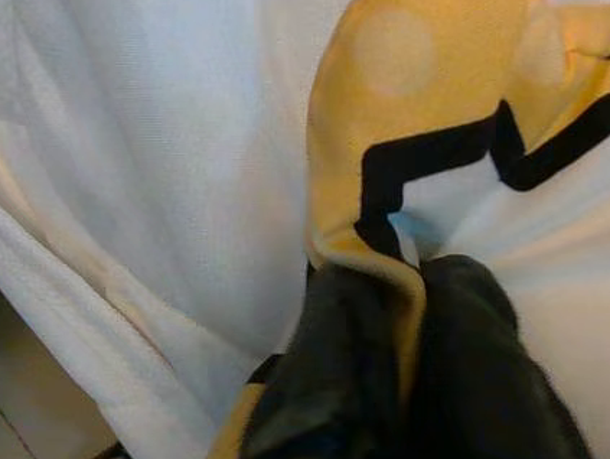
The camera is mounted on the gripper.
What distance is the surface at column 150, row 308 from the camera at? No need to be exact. That's 13 centimetres.
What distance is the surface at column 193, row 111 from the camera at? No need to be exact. That's 11 centimetres.
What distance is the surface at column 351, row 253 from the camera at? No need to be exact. That's 8 centimetres.
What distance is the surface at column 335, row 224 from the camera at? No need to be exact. That's 7 centimetres.
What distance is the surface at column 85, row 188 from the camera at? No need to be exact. That's 14 centimetres.
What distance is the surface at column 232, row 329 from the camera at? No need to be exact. That's 12 centimetres.
